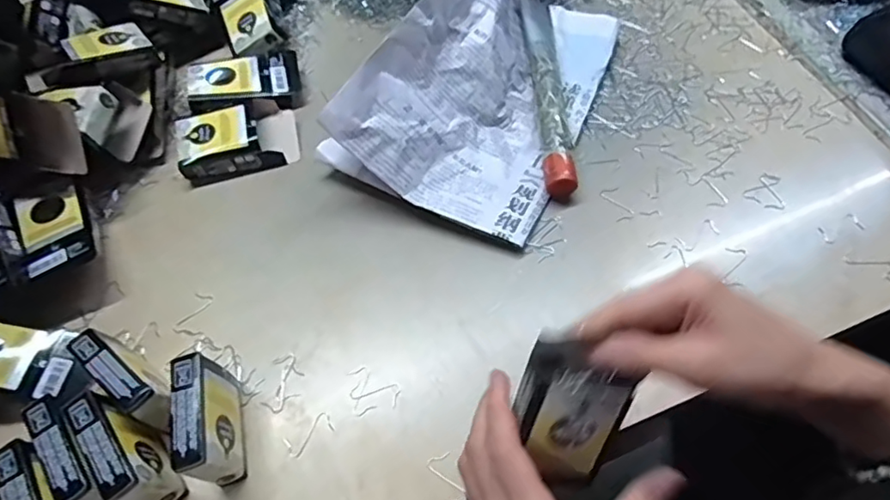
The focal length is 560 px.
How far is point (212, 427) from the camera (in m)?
0.35
